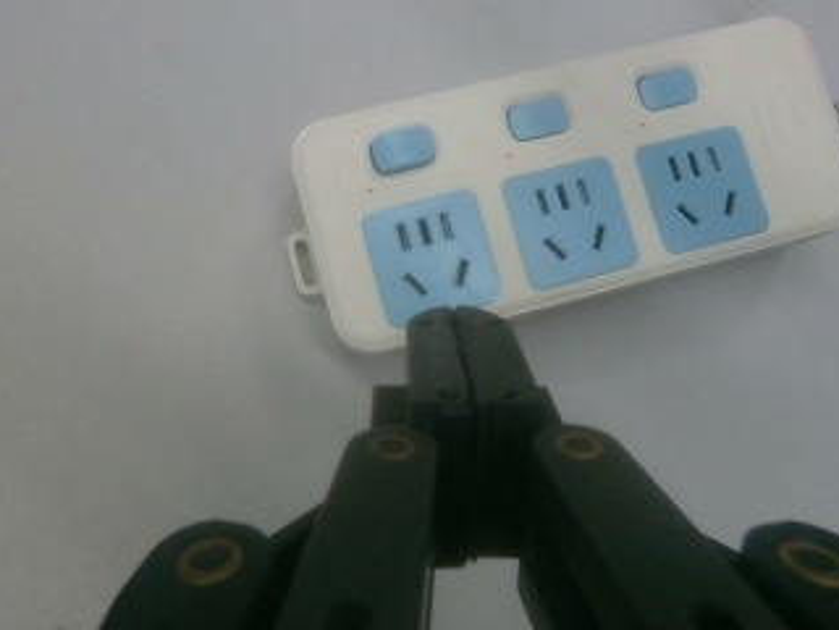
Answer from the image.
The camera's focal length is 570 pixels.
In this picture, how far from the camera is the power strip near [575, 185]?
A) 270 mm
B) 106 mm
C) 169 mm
C
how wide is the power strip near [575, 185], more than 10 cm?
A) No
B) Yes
A
